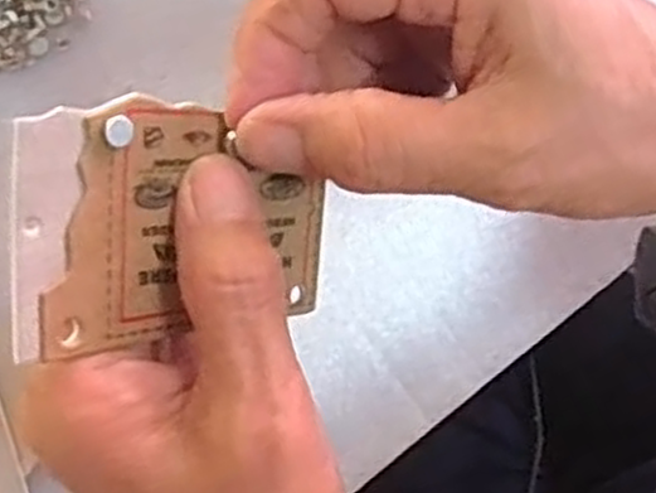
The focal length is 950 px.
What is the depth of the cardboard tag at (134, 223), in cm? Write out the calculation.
Endpoints: (11, 229), (323, 229)
Actual span ≈ 7.4 cm
Apparent span = 323 − 11 = 312 px
Depth = focal length × actual span ÷ apparent span = 950 × 7.4 ÷ 312 = 22.5 cm
